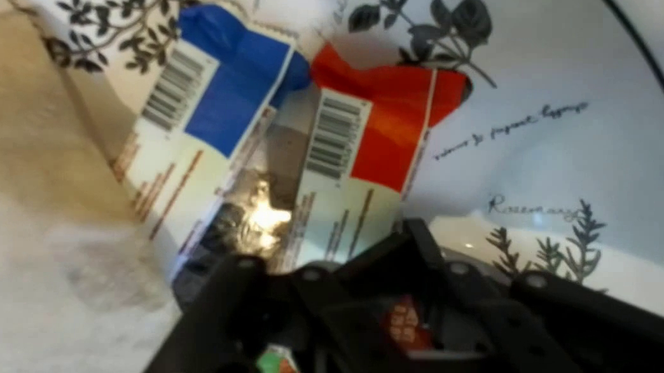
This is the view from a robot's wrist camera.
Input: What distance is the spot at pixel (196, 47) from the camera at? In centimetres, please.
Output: ~14.8 centimetres
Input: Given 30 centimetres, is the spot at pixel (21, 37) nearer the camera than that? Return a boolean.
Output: True
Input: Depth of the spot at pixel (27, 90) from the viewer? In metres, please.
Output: ~0.139 metres
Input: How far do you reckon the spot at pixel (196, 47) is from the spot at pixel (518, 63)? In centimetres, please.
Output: ~9.7 centimetres
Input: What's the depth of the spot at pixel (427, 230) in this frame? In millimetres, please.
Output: ~157 millimetres
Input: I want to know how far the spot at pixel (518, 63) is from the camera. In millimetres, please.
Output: ~137 millimetres
